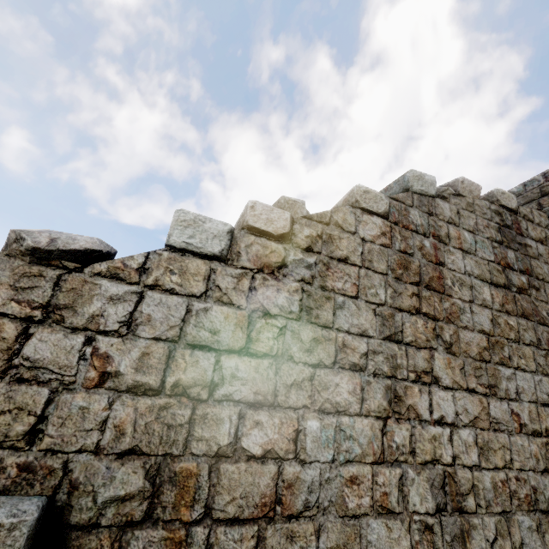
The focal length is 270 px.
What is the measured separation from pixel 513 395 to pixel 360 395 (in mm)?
2935

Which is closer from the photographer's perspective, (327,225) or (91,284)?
(91,284)

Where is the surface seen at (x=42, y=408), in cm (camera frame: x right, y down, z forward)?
(-182, 105, 216)

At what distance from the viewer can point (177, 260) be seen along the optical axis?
2914 millimetres

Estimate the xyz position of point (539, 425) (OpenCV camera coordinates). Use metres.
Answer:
(4.18, 2.39, 4.33)

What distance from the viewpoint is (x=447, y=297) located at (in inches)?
174

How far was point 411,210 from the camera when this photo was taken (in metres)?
4.71

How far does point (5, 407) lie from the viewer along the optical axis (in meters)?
2.07

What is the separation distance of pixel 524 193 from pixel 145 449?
9.69 m

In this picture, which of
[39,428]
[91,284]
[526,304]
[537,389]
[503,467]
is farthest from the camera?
[526,304]

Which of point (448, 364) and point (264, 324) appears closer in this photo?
point (264, 324)

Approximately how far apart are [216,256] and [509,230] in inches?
241

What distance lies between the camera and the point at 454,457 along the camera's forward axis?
3564 mm

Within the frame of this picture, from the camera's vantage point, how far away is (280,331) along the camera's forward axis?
3.14 meters

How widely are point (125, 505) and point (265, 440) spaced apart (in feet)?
4.07

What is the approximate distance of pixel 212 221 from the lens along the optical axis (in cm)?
314

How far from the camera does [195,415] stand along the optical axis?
2557 millimetres

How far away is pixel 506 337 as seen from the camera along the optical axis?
467cm

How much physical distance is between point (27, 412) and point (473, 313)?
5.76 metres

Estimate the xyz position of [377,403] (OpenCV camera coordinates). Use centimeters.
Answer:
(127, 158, 337)

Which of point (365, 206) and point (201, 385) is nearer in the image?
point (201, 385)

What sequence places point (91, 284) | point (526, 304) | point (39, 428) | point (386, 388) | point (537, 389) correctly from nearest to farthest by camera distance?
point (39, 428), point (91, 284), point (386, 388), point (537, 389), point (526, 304)

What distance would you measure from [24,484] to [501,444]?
5.50 meters
